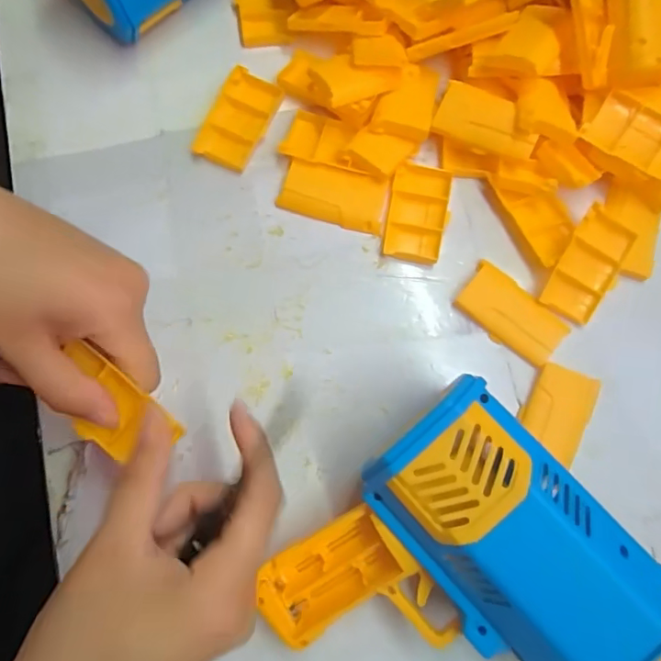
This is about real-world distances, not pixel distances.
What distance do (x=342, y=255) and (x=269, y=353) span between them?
0.076 metres

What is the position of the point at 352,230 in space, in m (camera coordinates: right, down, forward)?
(0.014, -0.063, 0.325)

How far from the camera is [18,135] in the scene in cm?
33.6

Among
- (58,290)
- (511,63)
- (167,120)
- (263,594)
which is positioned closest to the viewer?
(58,290)

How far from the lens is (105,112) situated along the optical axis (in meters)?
0.342

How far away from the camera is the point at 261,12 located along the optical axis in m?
0.354

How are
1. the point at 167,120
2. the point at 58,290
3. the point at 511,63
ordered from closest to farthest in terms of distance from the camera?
the point at 58,290 < the point at 511,63 < the point at 167,120

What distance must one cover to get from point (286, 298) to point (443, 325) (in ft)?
0.317

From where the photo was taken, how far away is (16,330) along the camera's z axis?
0.668 ft

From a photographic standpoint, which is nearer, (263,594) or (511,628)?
(511,628)

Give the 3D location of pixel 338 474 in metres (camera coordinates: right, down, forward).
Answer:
(0.004, 0.081, 0.290)

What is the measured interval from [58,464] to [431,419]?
0.211 metres

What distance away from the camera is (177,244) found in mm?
318

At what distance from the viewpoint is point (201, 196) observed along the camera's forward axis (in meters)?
0.327

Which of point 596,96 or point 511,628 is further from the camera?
point 596,96

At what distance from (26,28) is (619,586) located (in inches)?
18.62

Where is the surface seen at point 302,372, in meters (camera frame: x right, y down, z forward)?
(-0.017, 0.025, 0.307)

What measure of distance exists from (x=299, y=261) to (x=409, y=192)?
83 millimetres

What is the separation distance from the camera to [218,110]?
332 millimetres

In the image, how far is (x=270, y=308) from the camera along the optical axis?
0.312m

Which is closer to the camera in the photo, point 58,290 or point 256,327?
point 58,290

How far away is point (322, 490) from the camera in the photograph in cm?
28.8

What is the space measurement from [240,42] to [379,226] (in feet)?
0.541
